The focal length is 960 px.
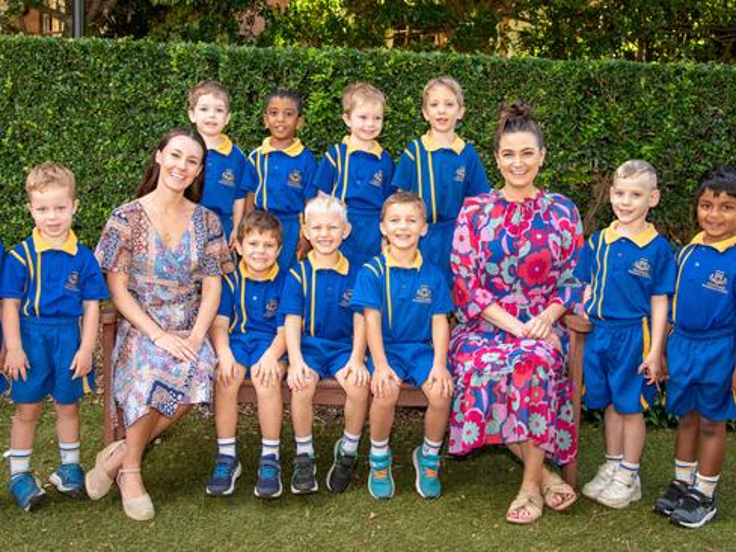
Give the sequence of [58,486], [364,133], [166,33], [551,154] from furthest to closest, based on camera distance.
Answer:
[166,33]
[551,154]
[364,133]
[58,486]

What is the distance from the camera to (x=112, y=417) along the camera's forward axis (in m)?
4.16

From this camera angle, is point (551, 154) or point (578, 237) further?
point (551, 154)

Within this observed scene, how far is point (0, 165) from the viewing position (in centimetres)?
670

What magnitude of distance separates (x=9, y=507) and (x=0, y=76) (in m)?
3.64

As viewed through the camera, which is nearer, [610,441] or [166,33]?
[610,441]

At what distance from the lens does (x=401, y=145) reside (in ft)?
21.1

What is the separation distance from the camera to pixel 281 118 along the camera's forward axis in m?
5.05

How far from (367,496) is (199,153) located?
167 centimetres

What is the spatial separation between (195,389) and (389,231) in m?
1.07

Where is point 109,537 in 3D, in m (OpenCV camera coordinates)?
(-1.01, 1.02, 3.73)

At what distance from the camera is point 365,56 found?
6.24m

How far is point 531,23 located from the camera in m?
9.62

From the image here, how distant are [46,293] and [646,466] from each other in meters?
2.90

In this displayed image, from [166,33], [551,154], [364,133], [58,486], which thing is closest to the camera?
[58,486]

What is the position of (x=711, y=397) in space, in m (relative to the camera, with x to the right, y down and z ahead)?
(1.39, 0.49, 3.95)

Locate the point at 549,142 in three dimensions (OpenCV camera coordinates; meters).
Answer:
(1.20, -0.89, 6.44)

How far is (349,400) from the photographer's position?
13.5 ft

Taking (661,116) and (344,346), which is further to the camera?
(661,116)

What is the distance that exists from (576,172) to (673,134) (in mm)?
671

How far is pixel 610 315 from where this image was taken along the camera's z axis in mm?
4114

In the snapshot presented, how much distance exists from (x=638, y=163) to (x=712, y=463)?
1280 mm

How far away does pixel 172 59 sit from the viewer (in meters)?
6.28
